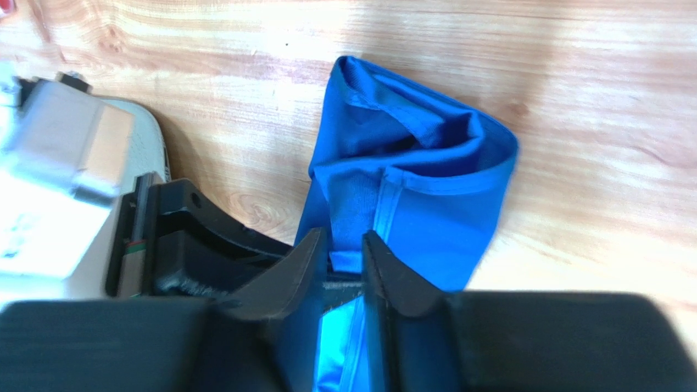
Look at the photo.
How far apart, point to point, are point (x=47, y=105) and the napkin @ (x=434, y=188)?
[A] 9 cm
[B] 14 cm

[B]

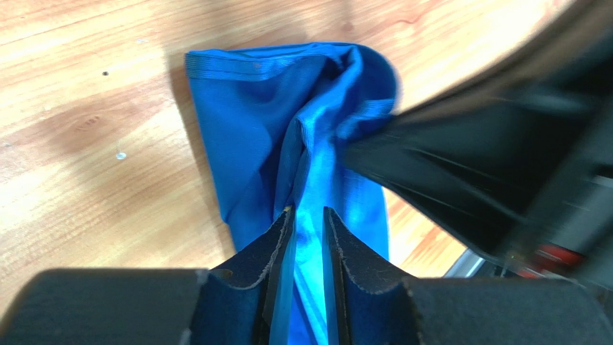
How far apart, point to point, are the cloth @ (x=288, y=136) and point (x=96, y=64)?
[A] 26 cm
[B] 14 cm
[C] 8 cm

[C]

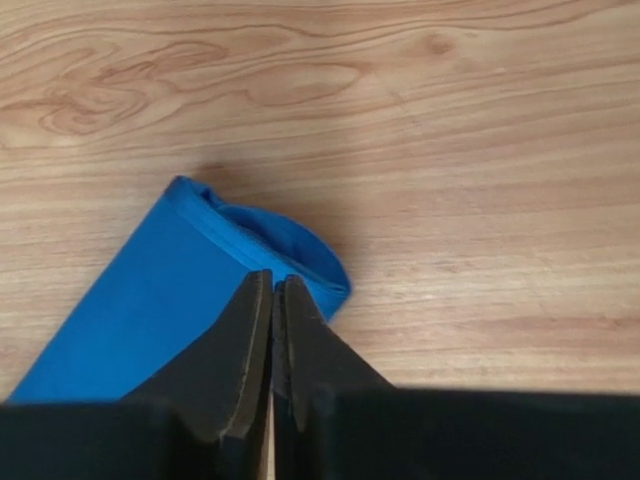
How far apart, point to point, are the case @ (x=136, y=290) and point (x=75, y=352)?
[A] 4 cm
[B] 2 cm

[A]

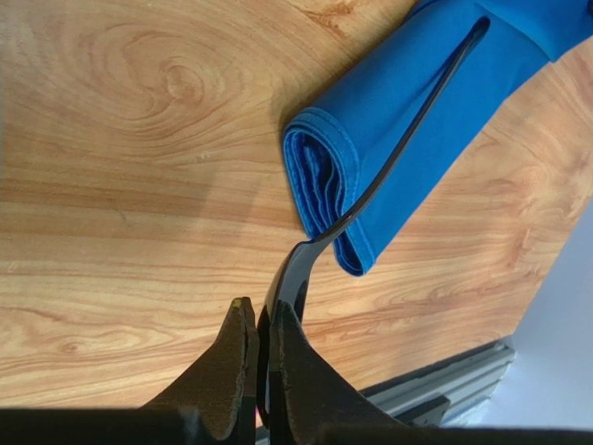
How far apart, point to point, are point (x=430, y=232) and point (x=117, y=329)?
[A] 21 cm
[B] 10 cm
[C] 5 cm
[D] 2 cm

[A]

